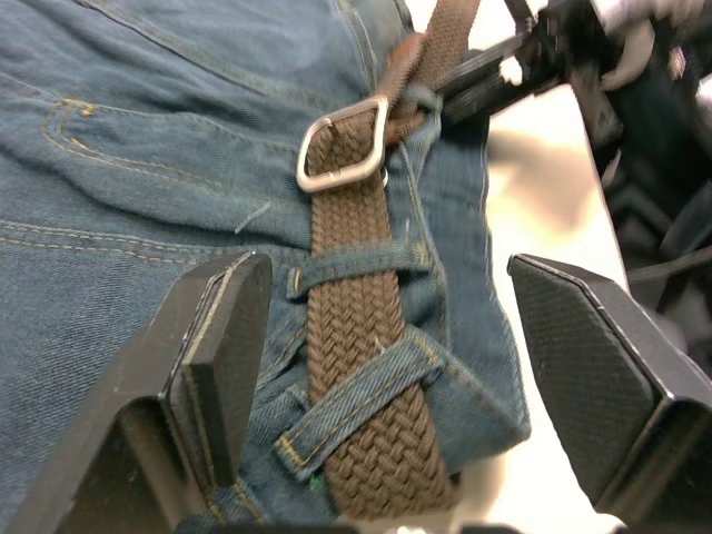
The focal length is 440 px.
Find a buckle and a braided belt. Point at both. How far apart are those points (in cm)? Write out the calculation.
Buckle: pixel (359, 171), depth ≈ 18.7 cm
Braided belt: pixel (386, 472), depth ≈ 12.2 cm
Gap in the image plane ≈ 9.7 cm
Depth gap = 18.7 − 12.2 = 6.5 cm
Distance = √(gap in the image plane² + depth gap²) = √(9.7² + 6.5²) = 11.7 cm
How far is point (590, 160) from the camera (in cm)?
31.2
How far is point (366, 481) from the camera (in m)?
0.122
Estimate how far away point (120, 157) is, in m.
0.202
